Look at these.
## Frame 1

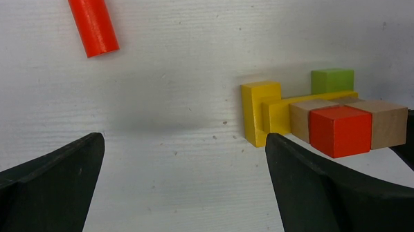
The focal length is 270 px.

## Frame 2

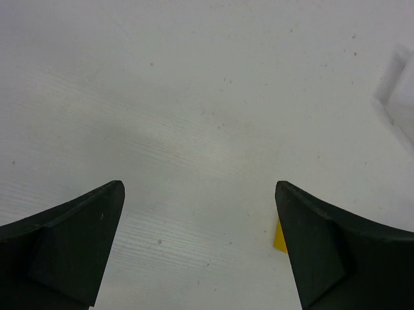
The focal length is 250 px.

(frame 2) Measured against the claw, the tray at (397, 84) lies right.
